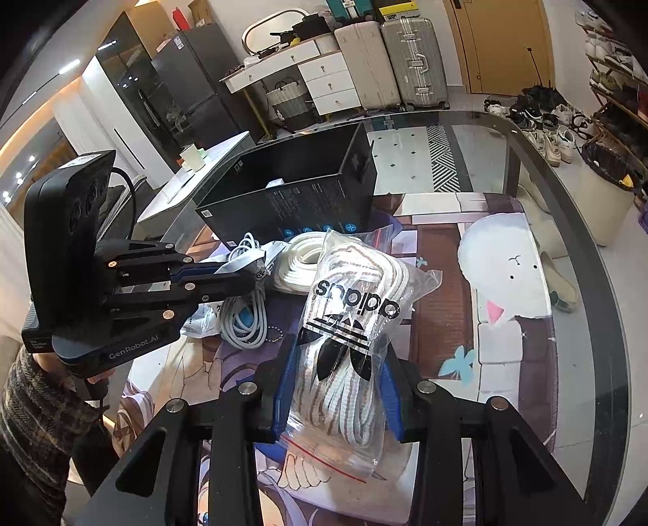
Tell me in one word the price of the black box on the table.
Unknown
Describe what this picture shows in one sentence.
A gripper holds a clear Adidas bag of white laces over a glass table with a colourful printed cover, a black box and more bundles of white cord, in a room with suitcases and shoes in the background.
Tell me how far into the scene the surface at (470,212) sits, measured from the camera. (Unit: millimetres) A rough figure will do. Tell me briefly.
Depth: 206 millimeters.
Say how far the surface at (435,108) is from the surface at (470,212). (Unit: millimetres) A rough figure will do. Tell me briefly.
That's roughly 1707 millimeters.
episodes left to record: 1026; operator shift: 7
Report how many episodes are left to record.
There are 1026 episodes left to record.
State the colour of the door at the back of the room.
The door is tan brown.
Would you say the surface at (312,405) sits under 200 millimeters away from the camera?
Yep
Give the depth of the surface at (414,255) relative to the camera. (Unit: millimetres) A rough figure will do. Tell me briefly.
Depth: 200 millimeters.
